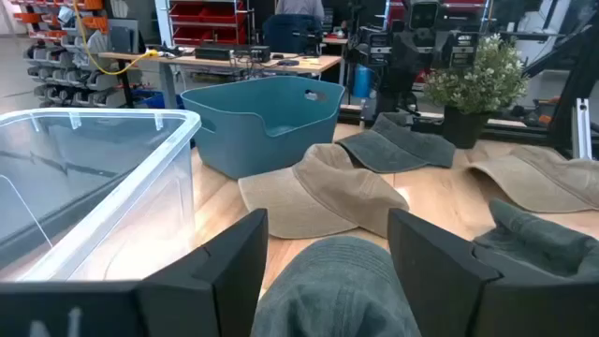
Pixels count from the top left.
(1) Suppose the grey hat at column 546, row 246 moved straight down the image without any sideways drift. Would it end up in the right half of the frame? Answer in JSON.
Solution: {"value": "yes"}
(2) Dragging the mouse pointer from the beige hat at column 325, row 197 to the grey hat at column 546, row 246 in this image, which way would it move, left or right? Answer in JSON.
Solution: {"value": "right"}
